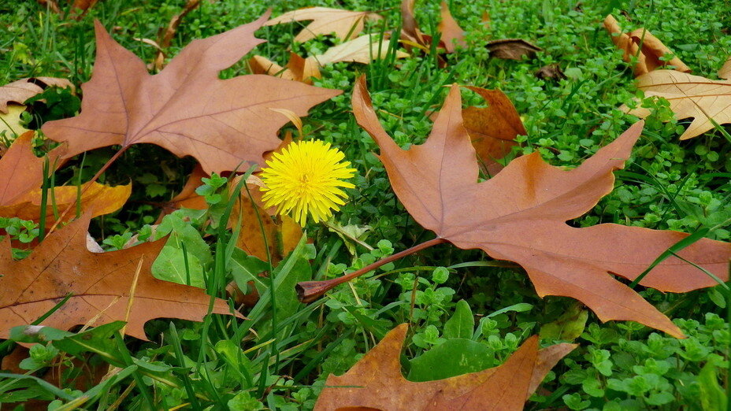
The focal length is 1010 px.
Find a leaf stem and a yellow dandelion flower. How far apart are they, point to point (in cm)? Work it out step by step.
Leaf stem: at (329, 284), depth: about 37.3 cm
Yellow dandelion flower: at (306, 180), depth: about 39.3 cm
Gap in the image plane: about 4.0 cm
Depth gap = 39.3 - 37.3 = 2.0 cm
Distance = sqrt(gap in the image plane^2 + depth gap^2) = sqrt(4.0^2 + 2.0^2) = 4.5 cm
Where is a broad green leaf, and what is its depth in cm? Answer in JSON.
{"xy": [450, 361], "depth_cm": 34.5}
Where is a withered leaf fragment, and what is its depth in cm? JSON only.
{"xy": [184, 102], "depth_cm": 46.2}
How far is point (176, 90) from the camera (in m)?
0.468
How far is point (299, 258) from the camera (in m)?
0.389
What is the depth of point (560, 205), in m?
0.378
